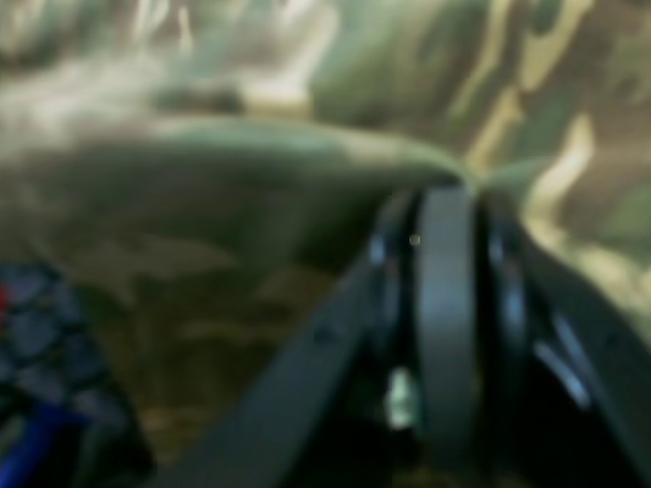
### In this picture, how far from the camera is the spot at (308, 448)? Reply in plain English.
The spot at (308, 448) appears at a camera distance of 68 millimetres.

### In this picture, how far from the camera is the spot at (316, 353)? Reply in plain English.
The spot at (316, 353) appears at a camera distance of 82 millimetres.

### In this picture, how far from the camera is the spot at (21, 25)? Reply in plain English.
The spot at (21, 25) appears at a camera distance of 395 millimetres.

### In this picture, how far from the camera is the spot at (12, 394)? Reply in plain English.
The spot at (12, 394) appears at a camera distance of 333 millimetres.

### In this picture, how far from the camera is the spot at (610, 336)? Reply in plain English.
The spot at (610, 336) appears at a camera distance of 76 millimetres.

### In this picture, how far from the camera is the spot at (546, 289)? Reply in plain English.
The spot at (546, 289) appears at a camera distance of 86 millimetres.

